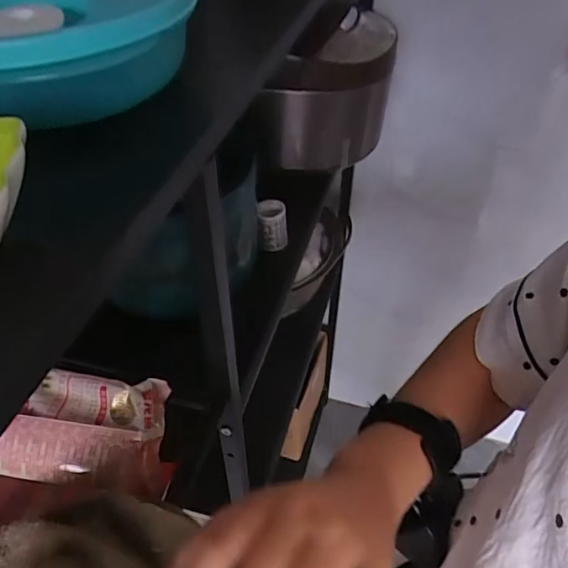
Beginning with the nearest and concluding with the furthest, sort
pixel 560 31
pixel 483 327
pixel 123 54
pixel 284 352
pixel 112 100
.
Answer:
pixel 123 54, pixel 112 100, pixel 483 327, pixel 284 352, pixel 560 31

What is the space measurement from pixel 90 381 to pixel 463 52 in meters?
1.107

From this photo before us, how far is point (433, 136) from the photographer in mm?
1218

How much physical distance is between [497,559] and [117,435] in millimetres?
280

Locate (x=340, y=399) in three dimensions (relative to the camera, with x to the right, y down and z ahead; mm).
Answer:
(161, 329, 1397)

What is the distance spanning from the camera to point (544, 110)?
57.50 inches

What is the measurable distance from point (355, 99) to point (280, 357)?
1.892 ft

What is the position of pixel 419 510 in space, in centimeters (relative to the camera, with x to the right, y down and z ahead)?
(8.8, 14.7, 31.9)

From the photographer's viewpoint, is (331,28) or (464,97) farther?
(464,97)

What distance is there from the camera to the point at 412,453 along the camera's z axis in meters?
0.306

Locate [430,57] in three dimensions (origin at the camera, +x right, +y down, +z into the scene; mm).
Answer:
(306, -473, 1044)

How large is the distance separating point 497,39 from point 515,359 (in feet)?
3.737

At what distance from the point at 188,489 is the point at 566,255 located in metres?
0.332

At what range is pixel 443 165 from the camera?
52.24 inches

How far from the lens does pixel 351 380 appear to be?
4.539 ft

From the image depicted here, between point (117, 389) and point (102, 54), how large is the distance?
0.915 feet

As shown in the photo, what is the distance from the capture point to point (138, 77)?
228 mm

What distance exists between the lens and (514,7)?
1.194 meters

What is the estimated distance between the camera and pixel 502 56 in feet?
4.115

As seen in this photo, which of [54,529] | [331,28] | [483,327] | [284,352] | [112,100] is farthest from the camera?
[284,352]

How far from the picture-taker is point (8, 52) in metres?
0.198

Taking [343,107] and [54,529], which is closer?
[54,529]
